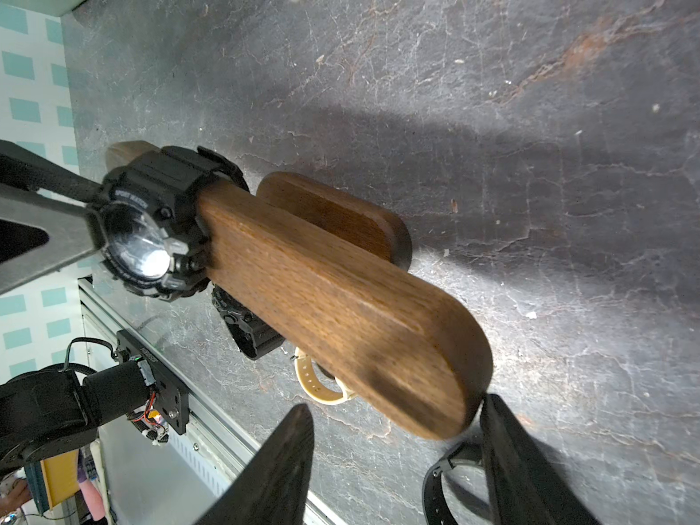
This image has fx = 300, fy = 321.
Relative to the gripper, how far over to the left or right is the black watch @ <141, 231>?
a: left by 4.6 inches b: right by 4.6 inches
a

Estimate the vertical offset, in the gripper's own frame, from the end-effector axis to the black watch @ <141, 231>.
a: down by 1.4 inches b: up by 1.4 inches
b

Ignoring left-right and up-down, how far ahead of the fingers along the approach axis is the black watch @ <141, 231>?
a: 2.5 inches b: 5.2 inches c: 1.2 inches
a

